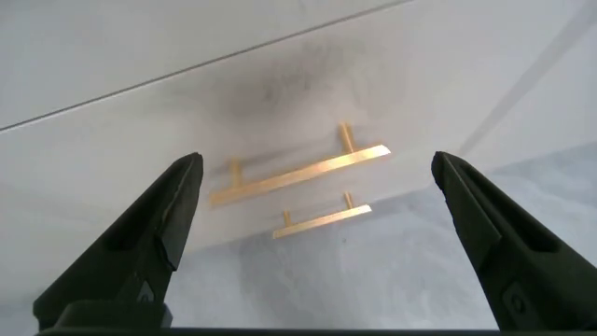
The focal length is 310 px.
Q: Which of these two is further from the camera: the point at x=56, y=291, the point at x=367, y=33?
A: the point at x=367, y=33
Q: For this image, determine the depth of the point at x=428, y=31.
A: 17.0 centimetres
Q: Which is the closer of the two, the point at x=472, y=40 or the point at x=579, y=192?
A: the point at x=472, y=40
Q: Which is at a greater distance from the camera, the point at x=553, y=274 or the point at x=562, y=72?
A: the point at x=562, y=72
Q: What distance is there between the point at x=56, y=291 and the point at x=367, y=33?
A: 16.2 centimetres
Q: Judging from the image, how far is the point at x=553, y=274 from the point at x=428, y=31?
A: 14.4 centimetres
